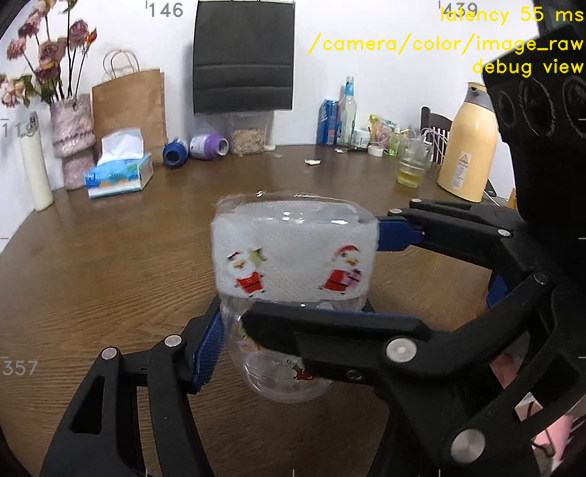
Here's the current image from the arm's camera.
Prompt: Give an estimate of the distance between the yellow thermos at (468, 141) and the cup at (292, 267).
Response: around 0.592 m

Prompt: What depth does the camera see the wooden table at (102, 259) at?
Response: around 0.217 m

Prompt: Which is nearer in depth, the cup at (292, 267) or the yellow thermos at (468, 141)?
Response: the cup

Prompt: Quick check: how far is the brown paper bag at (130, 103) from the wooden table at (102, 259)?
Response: around 0.455 m

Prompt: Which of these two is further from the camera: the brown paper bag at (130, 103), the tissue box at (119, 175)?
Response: the brown paper bag

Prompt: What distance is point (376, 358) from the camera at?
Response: around 0.050 m

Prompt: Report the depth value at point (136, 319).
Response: around 0.164 m

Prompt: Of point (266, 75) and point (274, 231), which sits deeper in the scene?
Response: point (266, 75)

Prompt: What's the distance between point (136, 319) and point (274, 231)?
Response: around 0.173 m

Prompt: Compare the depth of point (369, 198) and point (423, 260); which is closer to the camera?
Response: point (423, 260)

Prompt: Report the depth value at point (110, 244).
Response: around 0.242 m

